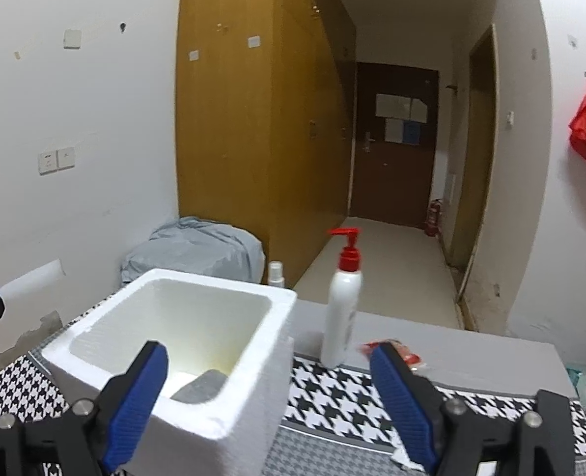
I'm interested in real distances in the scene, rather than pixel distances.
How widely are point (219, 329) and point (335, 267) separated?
2.22m

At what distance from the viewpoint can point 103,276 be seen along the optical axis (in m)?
1.21

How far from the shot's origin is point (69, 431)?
5.0cm

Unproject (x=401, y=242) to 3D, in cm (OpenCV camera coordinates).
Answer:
(119.8, 3.3, 317.6)

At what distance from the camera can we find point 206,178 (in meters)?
1.57

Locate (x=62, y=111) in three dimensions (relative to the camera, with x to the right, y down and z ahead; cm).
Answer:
(-89.0, -53.1, 85.3)

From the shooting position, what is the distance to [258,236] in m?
1.57

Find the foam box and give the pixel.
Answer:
[189,372]

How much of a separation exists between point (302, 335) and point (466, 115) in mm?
2766

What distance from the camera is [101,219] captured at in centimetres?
115.9

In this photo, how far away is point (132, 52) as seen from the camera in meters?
1.10

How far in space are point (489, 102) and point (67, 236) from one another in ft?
9.83

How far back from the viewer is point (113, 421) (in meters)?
0.06

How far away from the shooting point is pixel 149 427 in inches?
5.64

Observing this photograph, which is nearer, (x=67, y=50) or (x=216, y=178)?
(x=67, y=50)

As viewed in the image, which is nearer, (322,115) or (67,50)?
(67,50)

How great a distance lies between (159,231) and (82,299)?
1.891ft

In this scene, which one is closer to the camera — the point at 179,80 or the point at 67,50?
the point at 67,50
